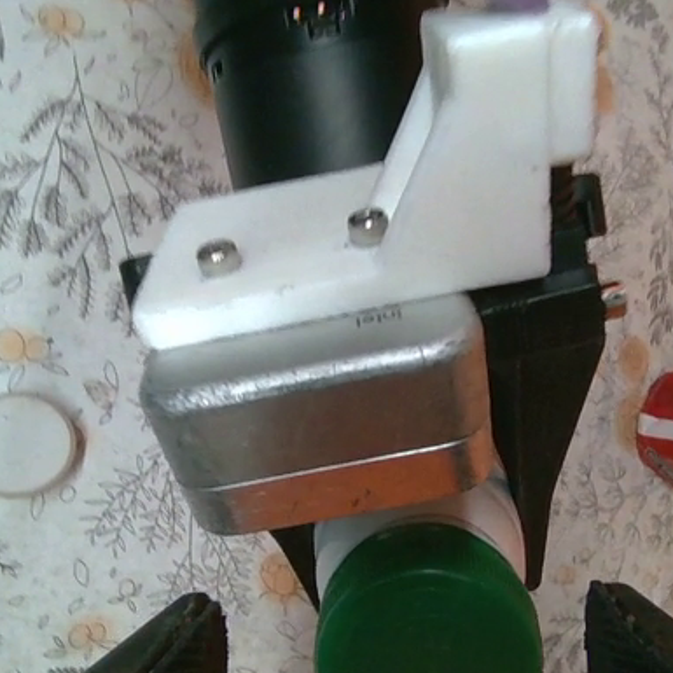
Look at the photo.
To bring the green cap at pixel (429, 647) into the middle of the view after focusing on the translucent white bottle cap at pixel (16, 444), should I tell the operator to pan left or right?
right
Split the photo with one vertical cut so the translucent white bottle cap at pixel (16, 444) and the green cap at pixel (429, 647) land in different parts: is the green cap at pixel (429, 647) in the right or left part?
right
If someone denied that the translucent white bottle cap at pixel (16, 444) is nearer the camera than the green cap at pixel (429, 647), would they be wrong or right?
right
